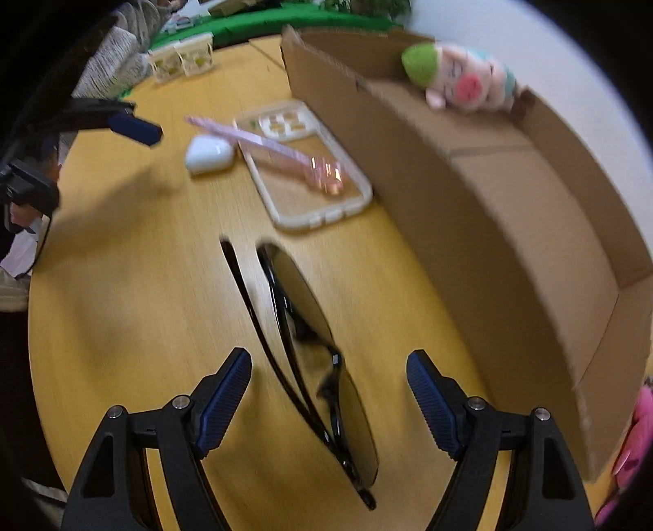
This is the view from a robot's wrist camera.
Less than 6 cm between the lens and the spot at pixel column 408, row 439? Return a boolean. false
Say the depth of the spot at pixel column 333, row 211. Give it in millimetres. 152
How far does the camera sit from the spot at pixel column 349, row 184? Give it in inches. 6.4
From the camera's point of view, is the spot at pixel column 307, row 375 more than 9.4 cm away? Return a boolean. true
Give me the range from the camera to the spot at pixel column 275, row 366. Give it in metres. 0.119
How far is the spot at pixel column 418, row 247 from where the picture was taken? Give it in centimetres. 14.0
